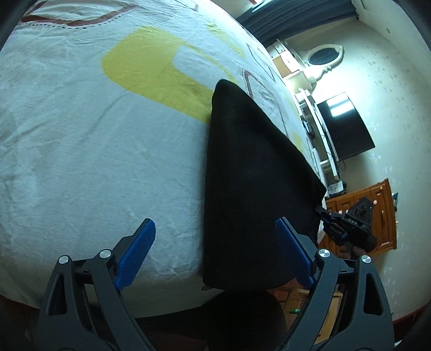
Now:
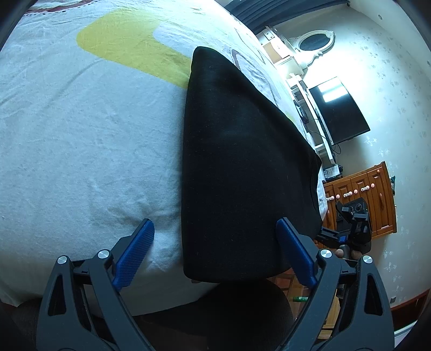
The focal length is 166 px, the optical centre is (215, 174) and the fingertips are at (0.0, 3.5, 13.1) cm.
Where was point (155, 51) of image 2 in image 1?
[175, 82]
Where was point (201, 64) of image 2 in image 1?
[223, 101]
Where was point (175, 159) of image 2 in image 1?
[195, 190]
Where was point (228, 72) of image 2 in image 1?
[247, 109]
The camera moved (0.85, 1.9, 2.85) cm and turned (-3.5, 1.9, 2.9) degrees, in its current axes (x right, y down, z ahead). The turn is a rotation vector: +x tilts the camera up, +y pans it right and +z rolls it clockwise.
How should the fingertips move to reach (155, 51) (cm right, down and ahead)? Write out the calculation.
Match in image 1: (175, 82)
Lens distortion: too large to triangulate
Estimated depth ≈ 15.0 cm
Right of the camera ≈ -7.3 cm
Down from the camera ≈ -14.7 cm
Offset = (right, down, depth) - fingertips = (-7.3, -14.7, 15.0) - (0.0, 3.5, 13.1) = (-7.3, -18.2, 1.9) cm
Between the fingers? no
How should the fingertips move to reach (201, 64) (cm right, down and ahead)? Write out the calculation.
Match in image 1: (223, 101)
Lens distortion: too large to triangulate
Estimated depth ≈ 15.8 cm
Right of the camera ≈ -1.5 cm
Down from the camera ≈ -12.4 cm
Offset = (right, down, depth) - fingertips = (-1.5, -12.4, 15.8) - (0.0, 3.5, 13.1) = (-1.5, -15.9, 2.7) cm
Between the fingers? no
